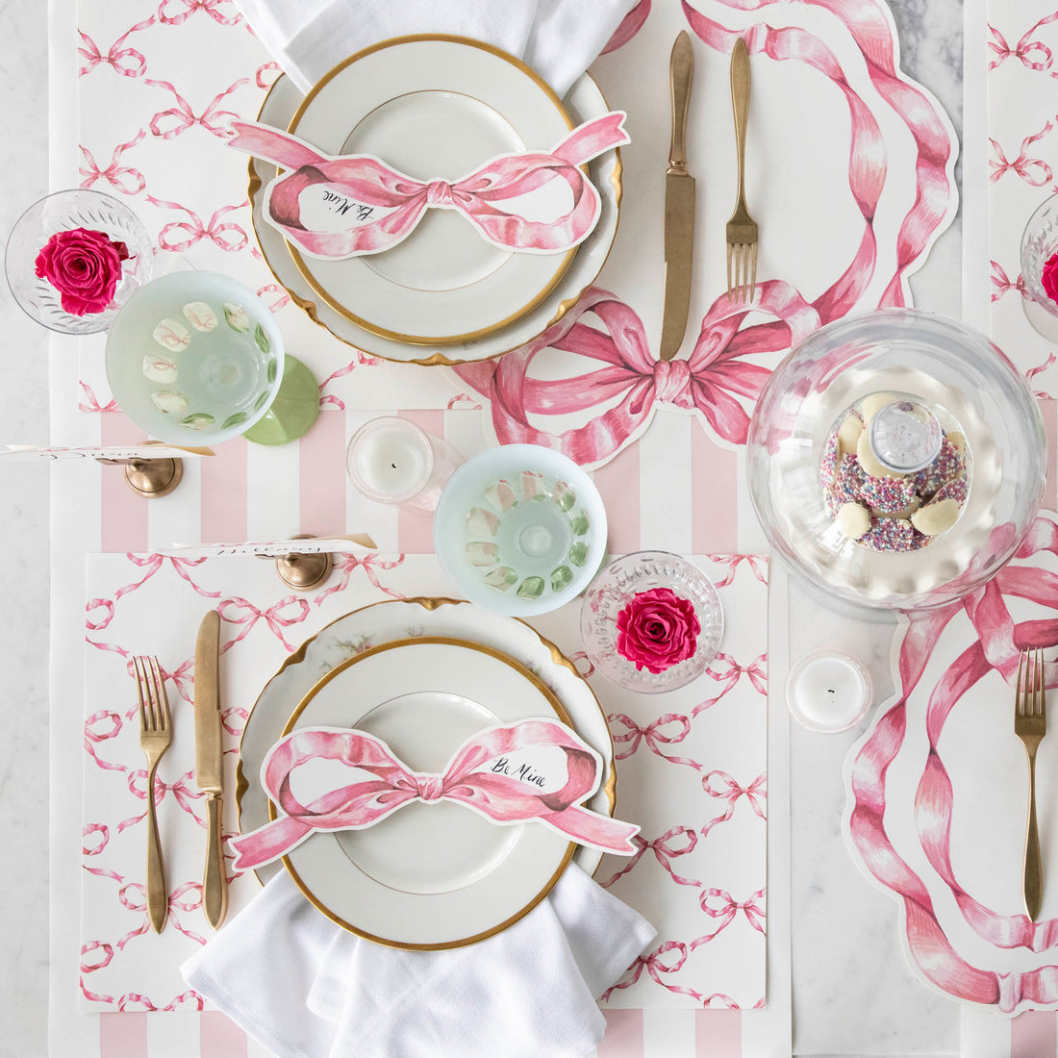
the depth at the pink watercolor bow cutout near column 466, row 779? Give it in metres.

About 0.908 metres

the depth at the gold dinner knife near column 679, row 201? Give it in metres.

About 0.925 metres

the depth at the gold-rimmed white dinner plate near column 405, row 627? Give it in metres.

About 0.918 metres

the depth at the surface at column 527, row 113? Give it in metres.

About 0.908 metres

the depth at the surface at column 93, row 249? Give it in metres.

About 0.895 metres

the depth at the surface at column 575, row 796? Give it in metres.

About 0.898 metres

